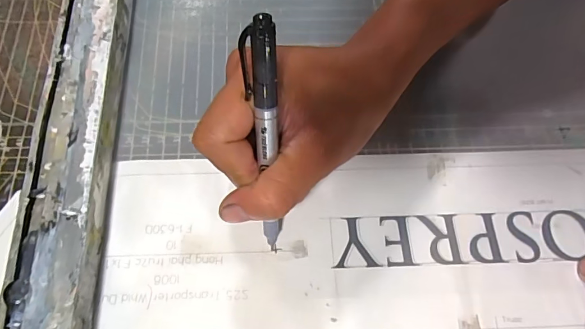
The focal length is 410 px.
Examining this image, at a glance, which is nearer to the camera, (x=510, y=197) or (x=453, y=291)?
(x=453, y=291)

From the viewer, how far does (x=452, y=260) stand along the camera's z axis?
0.802 feet

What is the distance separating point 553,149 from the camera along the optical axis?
10.92 inches

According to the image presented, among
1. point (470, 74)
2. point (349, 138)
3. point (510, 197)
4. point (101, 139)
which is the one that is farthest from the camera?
point (470, 74)

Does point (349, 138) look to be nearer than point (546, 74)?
Yes

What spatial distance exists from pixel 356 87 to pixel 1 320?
0.207 m

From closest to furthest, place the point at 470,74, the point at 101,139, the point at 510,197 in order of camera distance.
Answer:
the point at 101,139 < the point at 510,197 < the point at 470,74

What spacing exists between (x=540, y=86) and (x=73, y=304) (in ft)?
1.052

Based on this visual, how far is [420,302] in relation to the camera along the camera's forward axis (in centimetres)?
23.6

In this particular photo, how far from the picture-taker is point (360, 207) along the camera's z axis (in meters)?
0.253

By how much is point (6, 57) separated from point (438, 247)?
0.305 m

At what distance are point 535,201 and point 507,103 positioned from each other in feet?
0.228

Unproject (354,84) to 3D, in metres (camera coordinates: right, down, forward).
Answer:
(0.031, -0.041, 0.210)

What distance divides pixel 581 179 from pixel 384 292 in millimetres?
148

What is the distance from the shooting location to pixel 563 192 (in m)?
0.265

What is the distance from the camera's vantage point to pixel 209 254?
9.26 inches

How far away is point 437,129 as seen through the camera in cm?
27.8

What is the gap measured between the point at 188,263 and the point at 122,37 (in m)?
0.158

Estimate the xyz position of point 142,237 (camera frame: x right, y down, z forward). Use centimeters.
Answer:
(-8.7, 4.2, 23.5)

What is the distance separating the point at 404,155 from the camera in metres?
0.269

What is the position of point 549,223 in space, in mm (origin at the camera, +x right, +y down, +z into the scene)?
(153, 35, 258)

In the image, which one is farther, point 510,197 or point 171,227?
point 510,197

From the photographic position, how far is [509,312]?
23.7cm
